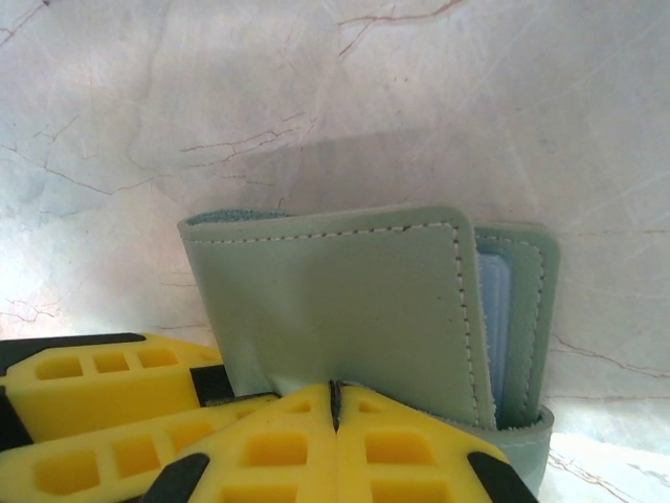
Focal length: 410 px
how far away is the surface at (459, 70) from the camera in this shot
(in centimetres) Just the number.
=> 7.2
how far away is the surface at (423, 342) from the camera in this shot
(in centimetres) Just the number.
=> 8.0
how far away is the surface at (490, 66) from the camera in this shot
(in centimetres) Just the number.
=> 6.9
how far away is the surface at (227, 440) from the camera in this shot
(in centimetres) Just the number.
=> 6.7
how far away is the surface at (43, 114) from the camera in this shot
(in centimetres) Just the number.
=> 12.6
how far away is the surface at (391, 79) from the camera in this shot
(in centimetres) Just the number.
=> 7.7
From this vantage point, how far off is the surface at (540, 150)? (in centimetres) Just the number.
=> 7.1
